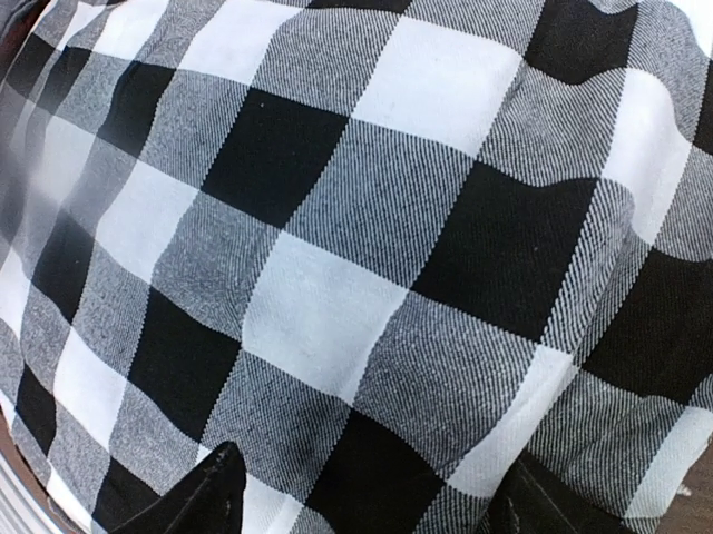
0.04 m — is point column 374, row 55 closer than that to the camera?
nope
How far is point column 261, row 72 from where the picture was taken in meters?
0.115
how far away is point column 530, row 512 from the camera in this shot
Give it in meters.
0.066
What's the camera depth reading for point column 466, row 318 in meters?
0.088
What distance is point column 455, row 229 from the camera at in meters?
0.093
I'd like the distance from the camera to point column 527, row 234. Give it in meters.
0.086
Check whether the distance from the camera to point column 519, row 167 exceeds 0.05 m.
yep
